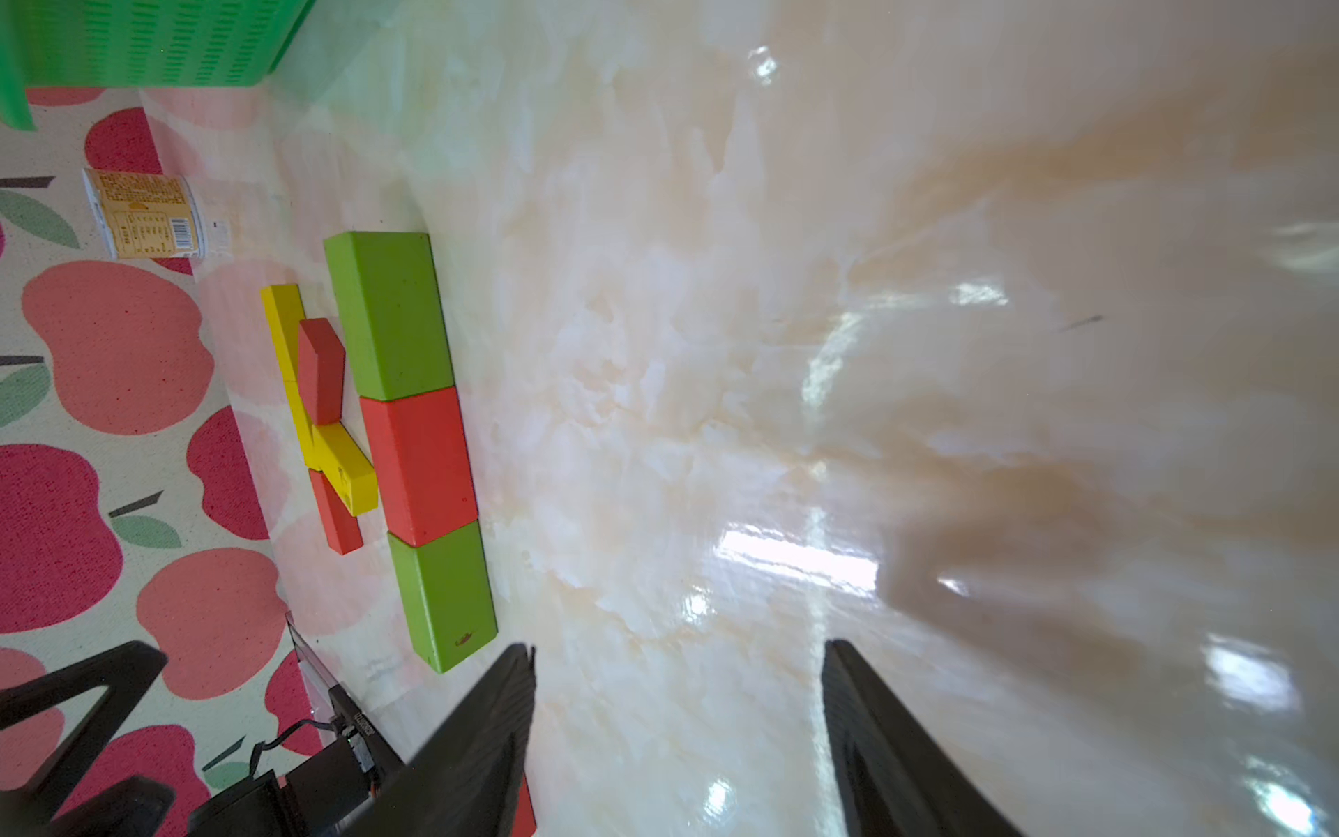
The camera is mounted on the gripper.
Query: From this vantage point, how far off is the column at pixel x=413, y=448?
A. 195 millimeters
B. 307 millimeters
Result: A.
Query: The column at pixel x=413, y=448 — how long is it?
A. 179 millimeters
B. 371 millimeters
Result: A.
